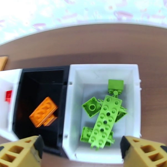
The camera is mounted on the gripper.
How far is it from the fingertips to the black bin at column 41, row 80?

Approximately 21.7 centimetres.

